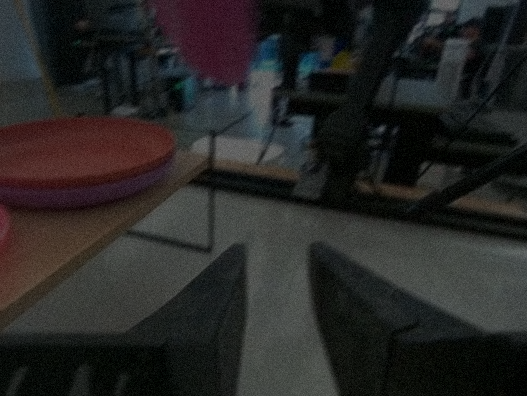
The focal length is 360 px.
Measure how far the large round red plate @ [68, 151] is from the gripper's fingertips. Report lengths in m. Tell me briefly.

Around 0.378m, I'd say.

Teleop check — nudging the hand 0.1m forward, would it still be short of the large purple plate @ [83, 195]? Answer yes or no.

yes

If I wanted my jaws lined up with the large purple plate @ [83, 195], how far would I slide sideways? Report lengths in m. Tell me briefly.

Should be 0.143m to the left.

